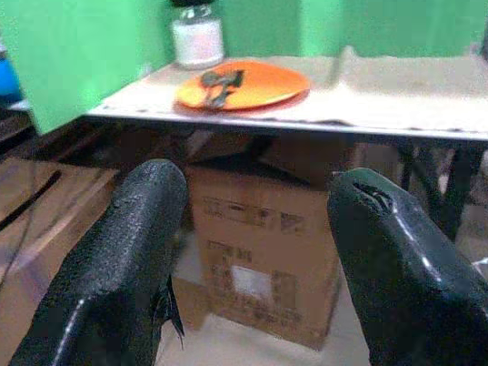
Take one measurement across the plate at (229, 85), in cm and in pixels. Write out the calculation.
Actual size ~ 22.2 cm
Endpoints: (177, 89), (309, 81)
Apparent size = sqrt((309 - 177)**2 + (89 - 81)**2) = 132 px
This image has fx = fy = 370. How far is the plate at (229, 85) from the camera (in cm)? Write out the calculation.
Depth = focal length * actual size / apparent size = 370 * 22.2 / 132 = 62.2 cm
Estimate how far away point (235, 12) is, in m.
0.791
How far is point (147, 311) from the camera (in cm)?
6.9
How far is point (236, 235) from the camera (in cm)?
79.9
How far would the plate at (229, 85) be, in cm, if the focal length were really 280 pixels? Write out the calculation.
Depth = focal length * actual size / apparent size = 280 * 22.2 / 132 = 47.1 cm
